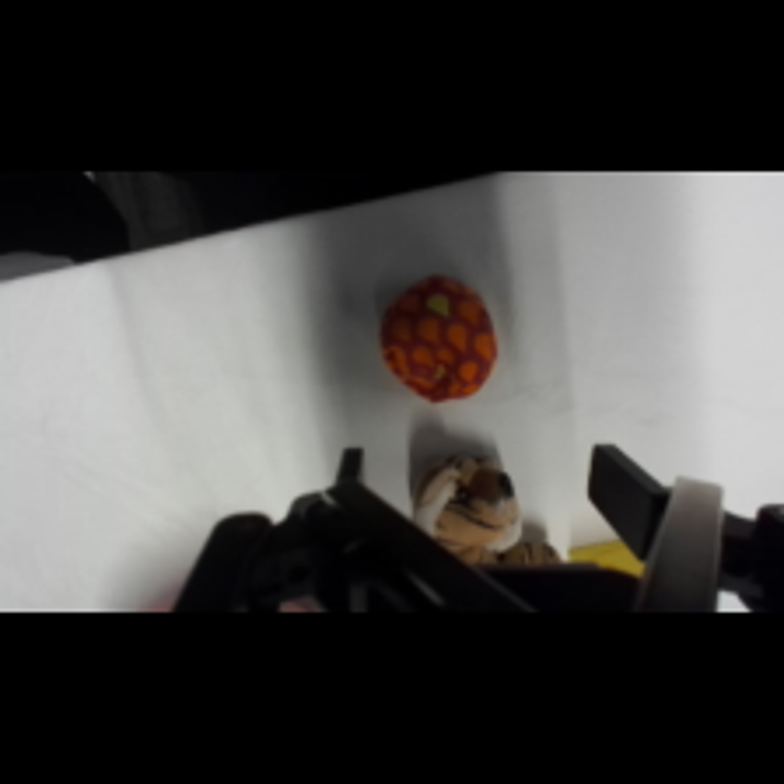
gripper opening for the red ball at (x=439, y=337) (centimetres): 6.0
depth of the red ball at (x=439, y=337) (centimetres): 21.8
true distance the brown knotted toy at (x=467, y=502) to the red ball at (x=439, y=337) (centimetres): 9.0
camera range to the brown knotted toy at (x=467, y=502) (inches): 9.0
